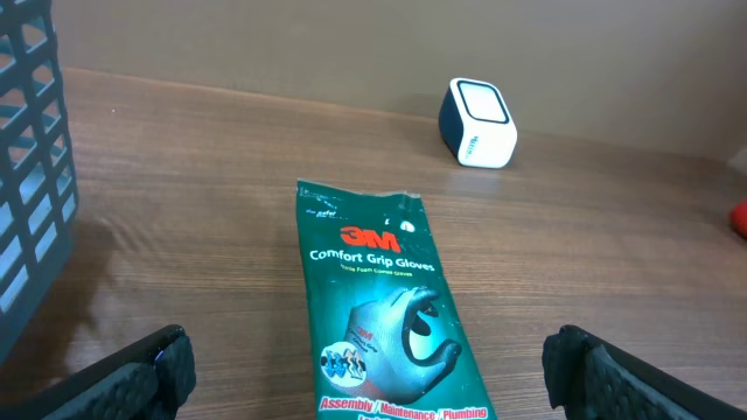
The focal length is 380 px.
How far must you still advance to be level with the packet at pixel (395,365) (centimeters)? Digits only.
10.9
The packet, left or right of the fingertips, and how much (centimeters)? Digits only. Positive means right.
1.4
Using the camera on the wrist, should the hand be nudged up or down to point right at the packet?
down
